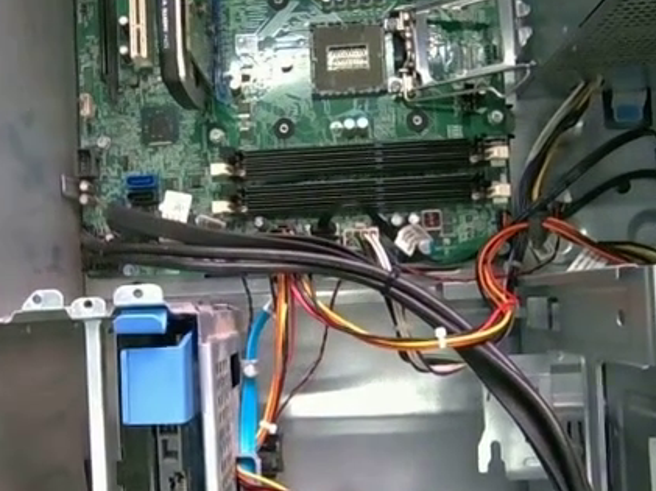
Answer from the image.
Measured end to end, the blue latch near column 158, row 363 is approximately 40 mm.
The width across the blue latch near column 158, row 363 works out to 26 mm.
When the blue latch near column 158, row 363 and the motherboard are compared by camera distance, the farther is the motherboard.
